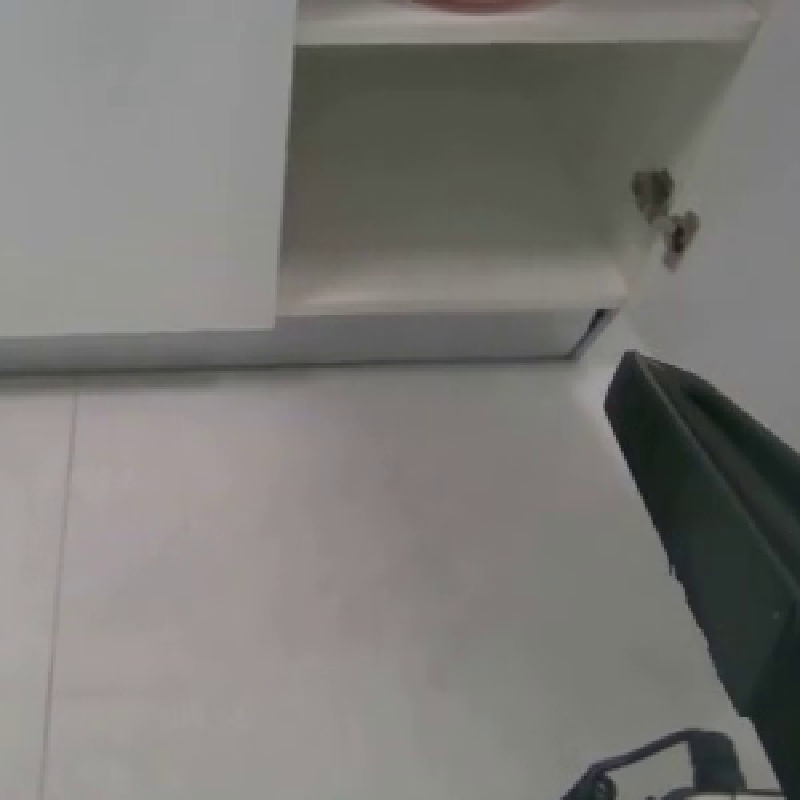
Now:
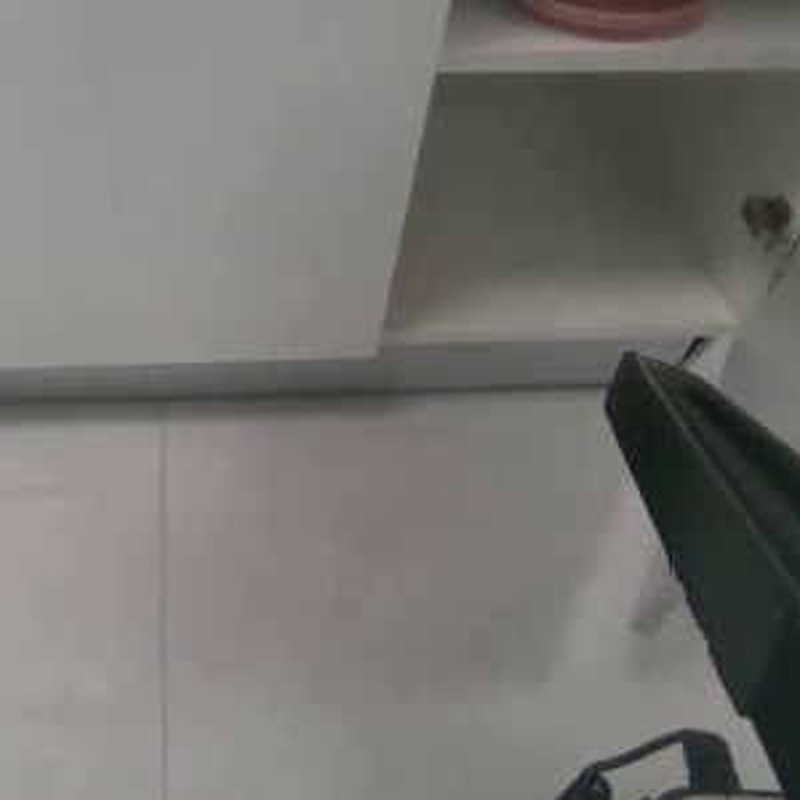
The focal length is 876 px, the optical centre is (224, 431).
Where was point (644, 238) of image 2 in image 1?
[548, 215]
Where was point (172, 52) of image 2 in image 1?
[36, 26]
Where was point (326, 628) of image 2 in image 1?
[217, 590]
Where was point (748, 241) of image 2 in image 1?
[635, 214]
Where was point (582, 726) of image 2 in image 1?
[462, 685]
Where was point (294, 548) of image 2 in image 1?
[193, 515]
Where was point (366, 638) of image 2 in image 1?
[256, 601]
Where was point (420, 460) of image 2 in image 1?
[324, 431]
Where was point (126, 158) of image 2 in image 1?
[4, 131]
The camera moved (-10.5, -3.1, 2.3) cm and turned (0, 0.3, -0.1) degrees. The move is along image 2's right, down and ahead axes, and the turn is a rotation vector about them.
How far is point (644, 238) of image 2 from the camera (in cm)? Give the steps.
Match in image 1: (548, 215)
Lens distortion: small
Corrected for the turn = (548, 215) rotated by (0, -0.3, 0.1) degrees = (543, 216)
Disparity in x = 543 - 644 = -101 px
Pixels from centre = 543 - 224 = 319 px
Depth = (focal length * move right - pixels from centre * move ahead) / disparity = (876 * (-10.5) - 319 * 2.3) / (-101) = (-9198 - 733.7) / (-101) = -9931.7 / (-101) = 98.3 cm
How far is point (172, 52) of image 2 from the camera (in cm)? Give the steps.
Match in image 1: (36, 26)
Lens distortion: small
Corrected for the turn = (36, 26) rotated by (0, -0.3, 0.1) degrees = (32, 25)
Disparity in x = 32 - 172 = -140 px
Pixels from centre = 32 - 224 = -192 px
Depth = (focal length * move right - pixels from centre * move ahead) / disparity = (876 * (-10.5) - (-192) * 2.3) / (-140) = (-9198 - (-441.6)) / (-140) = -8756.4 / (-140) = 62.5 cm
